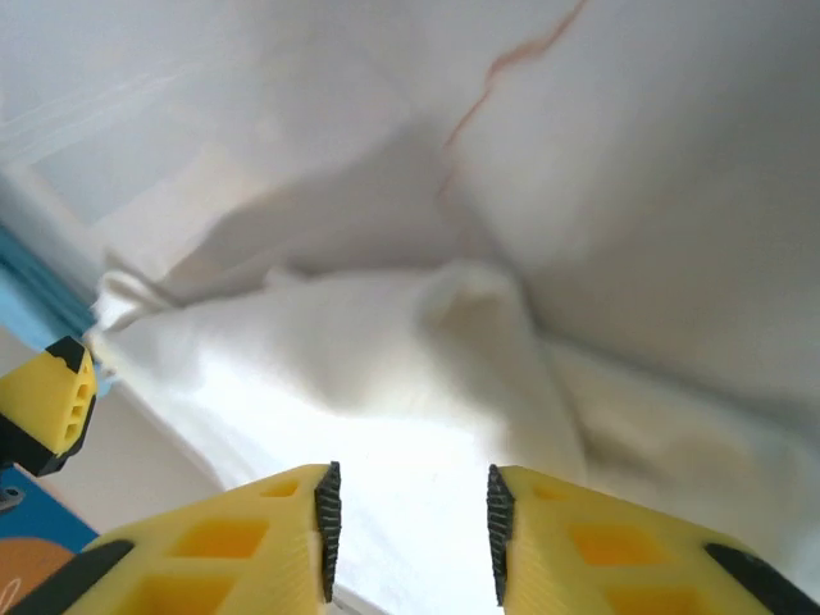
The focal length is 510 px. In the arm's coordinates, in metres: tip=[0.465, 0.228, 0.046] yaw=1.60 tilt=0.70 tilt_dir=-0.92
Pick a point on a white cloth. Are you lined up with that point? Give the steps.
White cloth: at (417, 378)
Going straight down, the gripper lands at: (455, 429)
Error right in the image ≈ -0.011 m
Error up in the image ≈ 0.008 m
Image right, in the arm's axes = (cos(yaw), sin(yaw)) = (cos(1.60), sin(1.60)) = (-0.029, 1.000)
Image up, in the arm's axes = (-sin(yaw), cos(yaw)) = (-1.000, -0.029)
Move = error right × image right + error up × image up = -0.011 × (-0.029, 1.000) + 0.008 × (-1.000, -0.029) = (-0.008, -0.011) m
New position = tip + move = (0.465, 0.228) + (-0.008, -0.011) = (0.457, 0.217) m
Length of the move = √((-0.008)² + (-0.011)²) = 0.014 m
Lined up (within 0.02 m)? 0.014 < 0.02, so yes
